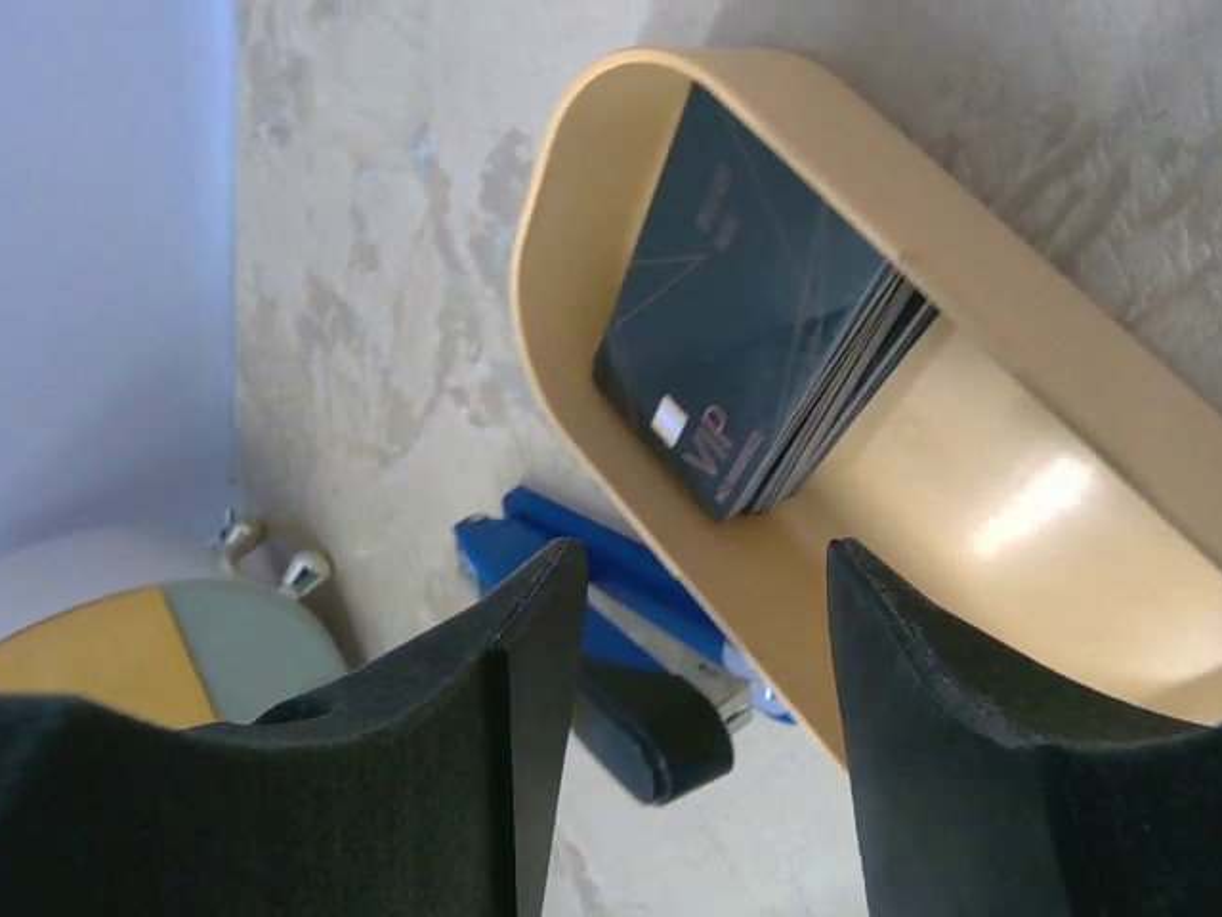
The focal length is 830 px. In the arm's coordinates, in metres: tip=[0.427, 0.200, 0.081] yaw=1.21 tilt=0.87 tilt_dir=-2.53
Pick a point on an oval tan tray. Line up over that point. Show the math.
Oval tan tray: pixel (1039, 476)
Spot straight below the gripper: (904, 449)
Gap right in the image ~ 0.032 m
Gap up in the image ~ 0.003 m
Image right, in the arm's axes = (cos(yaw), sin(yaw)) = (cos(1.21), sin(1.21)) = (0.353, 0.936)
Image up, in the arm's axes = (-sin(yaw), cos(yaw)) = (-0.936, 0.353)
Move = gap right * image right + gap up * image up = 0.032 * (0.353, 0.936) + 0.003 * (-0.936, 0.353) = (0.008, 0.031) m
Goal = tip + move = (0.427, 0.200) + (0.008, 0.031) = (0.435, 0.231) m
Distance to move = sqrt(0.008**2 + 0.031**2) = 0.032 m
Lined up before the move (within 0.02 m)? 0.032 >= 0.02, so no
